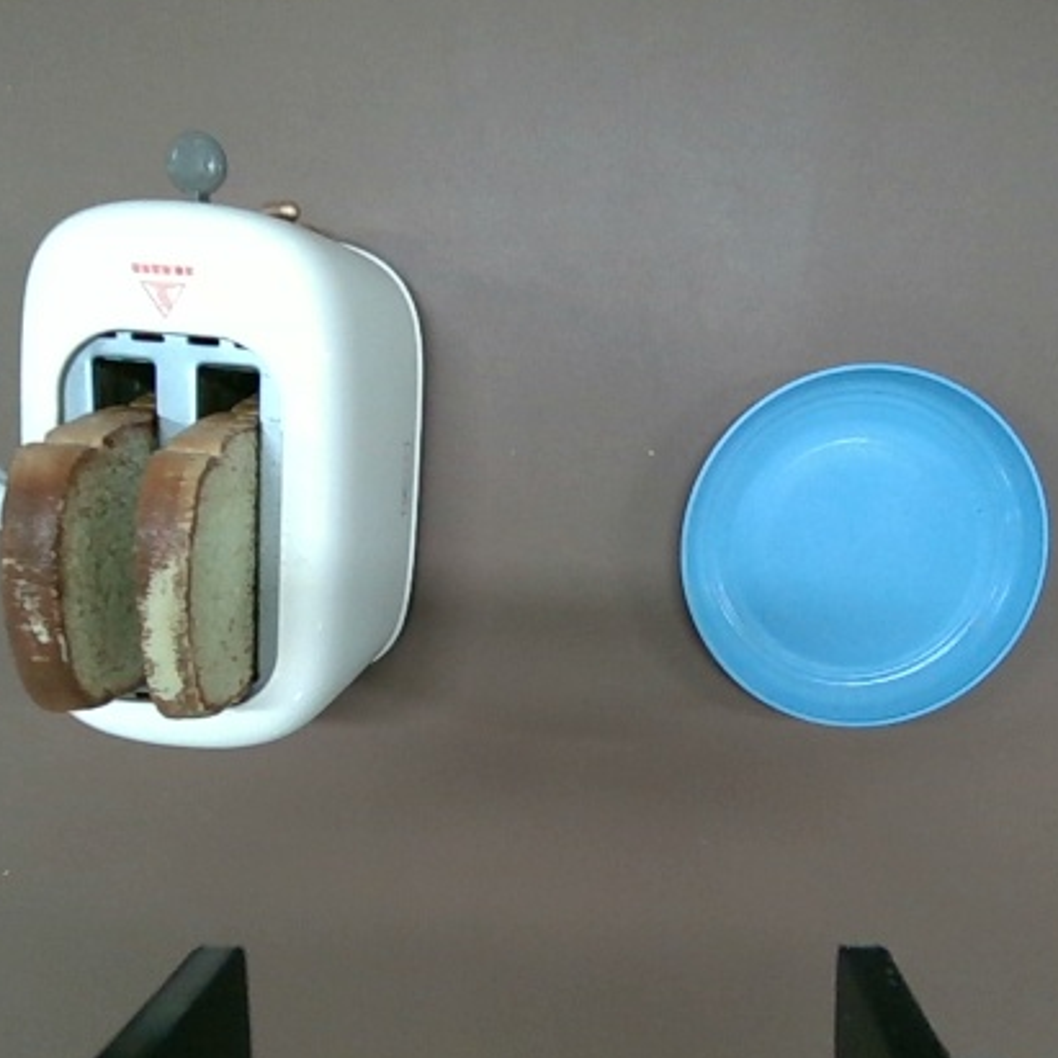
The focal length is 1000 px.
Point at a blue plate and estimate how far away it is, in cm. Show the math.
Position in the image: (868, 547)
Edge pixels: (680, 545), (1048, 545)
Size in pixels = 1048 - 680 = 368 px
Actual size ≈ 19.8 cm
Distance from the camera = focal length * actual size / size in pixels = 1000 * 19.8 / 368 = 53.8 cm
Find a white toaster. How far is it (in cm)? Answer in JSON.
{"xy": [330, 477], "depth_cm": 40.5}
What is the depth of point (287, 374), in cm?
39.0
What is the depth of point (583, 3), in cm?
50.7
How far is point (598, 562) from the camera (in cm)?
56.5
